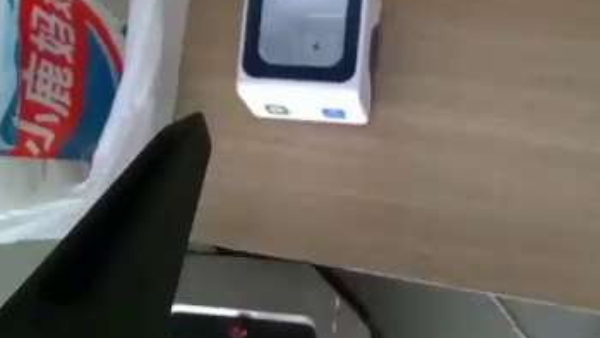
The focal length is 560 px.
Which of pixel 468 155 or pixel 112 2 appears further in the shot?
pixel 112 2

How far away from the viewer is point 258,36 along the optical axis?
0.41 m

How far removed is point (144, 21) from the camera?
350mm

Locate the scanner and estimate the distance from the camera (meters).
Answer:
(307,38), 0.405 meters

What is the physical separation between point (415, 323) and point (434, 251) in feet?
2.43

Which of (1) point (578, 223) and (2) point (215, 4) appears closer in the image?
(1) point (578, 223)

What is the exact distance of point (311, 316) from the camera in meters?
0.92

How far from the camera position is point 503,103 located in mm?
420

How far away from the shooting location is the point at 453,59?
1.430 ft

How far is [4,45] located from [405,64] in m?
0.27

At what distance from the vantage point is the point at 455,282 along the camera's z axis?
0.41 m

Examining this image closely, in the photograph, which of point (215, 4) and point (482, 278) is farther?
point (215, 4)

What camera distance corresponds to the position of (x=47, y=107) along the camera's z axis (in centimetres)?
39.2

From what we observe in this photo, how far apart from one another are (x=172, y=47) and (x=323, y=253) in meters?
0.20

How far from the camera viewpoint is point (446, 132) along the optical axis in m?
0.43

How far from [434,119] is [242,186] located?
0.16 m

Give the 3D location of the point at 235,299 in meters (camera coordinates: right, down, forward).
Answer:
(-0.101, 0.212, 0.946)

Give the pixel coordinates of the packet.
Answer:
[52,57]

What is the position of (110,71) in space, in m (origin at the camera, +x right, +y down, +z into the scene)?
(-0.141, -0.075, 0.447)
